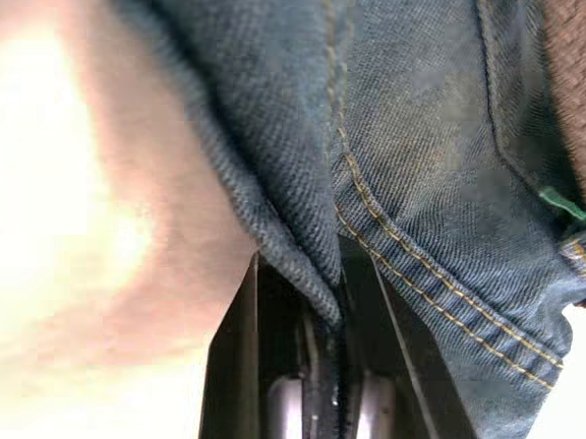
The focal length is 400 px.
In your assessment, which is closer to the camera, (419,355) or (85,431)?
(419,355)

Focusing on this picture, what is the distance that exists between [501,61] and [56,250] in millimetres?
123

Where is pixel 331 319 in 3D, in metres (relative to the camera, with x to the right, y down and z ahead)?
(0.006, 0.016, 0.065)

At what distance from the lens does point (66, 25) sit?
0.070 meters

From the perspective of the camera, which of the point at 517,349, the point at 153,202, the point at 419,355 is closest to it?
the point at 419,355

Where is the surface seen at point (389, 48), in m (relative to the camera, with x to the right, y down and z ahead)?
(0.023, -0.042, 0.097)

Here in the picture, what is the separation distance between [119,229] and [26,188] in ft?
0.061

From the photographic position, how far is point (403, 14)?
97mm

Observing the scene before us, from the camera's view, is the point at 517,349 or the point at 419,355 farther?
the point at 517,349

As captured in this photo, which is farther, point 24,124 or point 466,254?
point 466,254

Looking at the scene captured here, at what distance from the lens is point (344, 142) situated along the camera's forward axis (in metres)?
0.094

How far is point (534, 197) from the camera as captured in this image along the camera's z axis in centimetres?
12.7

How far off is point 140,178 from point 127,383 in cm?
4.9

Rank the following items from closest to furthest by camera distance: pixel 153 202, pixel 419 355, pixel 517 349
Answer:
pixel 419 355
pixel 153 202
pixel 517 349

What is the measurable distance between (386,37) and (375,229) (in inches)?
1.83

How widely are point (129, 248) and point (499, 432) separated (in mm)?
123

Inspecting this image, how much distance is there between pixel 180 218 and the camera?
0.287ft

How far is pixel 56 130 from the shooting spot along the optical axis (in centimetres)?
7.4

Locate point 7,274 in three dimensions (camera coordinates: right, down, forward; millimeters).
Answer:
(-57, 11, 77)

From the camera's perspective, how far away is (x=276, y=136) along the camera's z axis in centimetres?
6.2

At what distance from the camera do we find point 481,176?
11.8cm

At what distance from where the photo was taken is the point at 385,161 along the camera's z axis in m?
0.099
